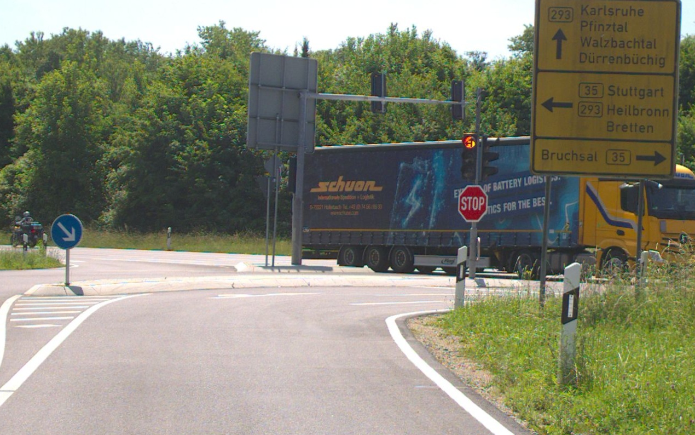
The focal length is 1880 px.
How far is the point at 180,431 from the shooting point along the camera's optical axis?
11.9 meters

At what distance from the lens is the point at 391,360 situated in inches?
694

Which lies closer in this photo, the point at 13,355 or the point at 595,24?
the point at 13,355

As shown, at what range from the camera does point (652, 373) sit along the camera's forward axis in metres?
15.2

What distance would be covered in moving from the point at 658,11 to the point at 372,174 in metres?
35.0

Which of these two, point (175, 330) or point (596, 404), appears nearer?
point (596, 404)

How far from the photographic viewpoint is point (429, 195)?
58202 millimetres

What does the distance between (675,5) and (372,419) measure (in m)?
14.3

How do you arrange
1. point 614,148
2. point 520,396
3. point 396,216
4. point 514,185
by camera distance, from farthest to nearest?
point 396,216, point 514,185, point 614,148, point 520,396

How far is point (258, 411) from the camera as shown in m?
13.2

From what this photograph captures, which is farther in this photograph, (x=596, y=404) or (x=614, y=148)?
(x=614, y=148)

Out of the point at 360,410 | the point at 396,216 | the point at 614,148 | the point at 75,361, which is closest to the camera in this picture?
the point at 360,410

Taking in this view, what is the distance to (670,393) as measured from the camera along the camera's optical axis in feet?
42.8

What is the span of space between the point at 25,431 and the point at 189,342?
737cm

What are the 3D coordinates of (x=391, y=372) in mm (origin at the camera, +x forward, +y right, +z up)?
(16432, 388, -1349)

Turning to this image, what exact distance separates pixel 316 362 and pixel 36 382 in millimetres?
3295

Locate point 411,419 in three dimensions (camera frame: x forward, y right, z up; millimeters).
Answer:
(12810, 436, -1374)

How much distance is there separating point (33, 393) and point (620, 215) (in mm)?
38890

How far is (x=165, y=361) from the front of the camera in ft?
55.6

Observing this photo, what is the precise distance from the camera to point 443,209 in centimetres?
5773

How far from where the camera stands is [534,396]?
1443 centimetres

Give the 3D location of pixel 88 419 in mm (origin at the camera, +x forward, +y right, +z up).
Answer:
(12481, -1715, -1334)

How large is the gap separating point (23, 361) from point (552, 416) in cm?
568
